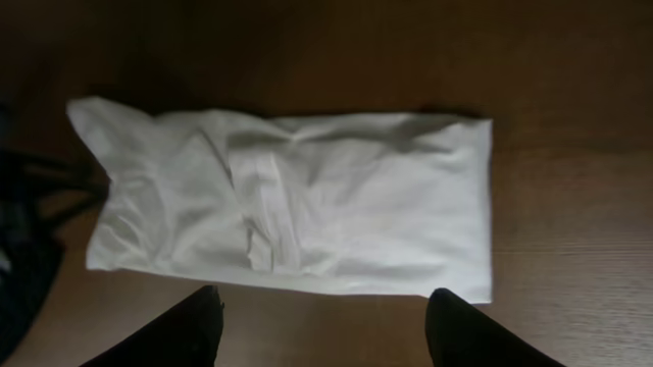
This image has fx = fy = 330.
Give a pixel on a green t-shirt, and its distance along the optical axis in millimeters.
This photo doesn't show any green t-shirt.

Find the whole white T-shirt. Give the pixel, then the depth in millimeters.
(291,208), 332 millimetres

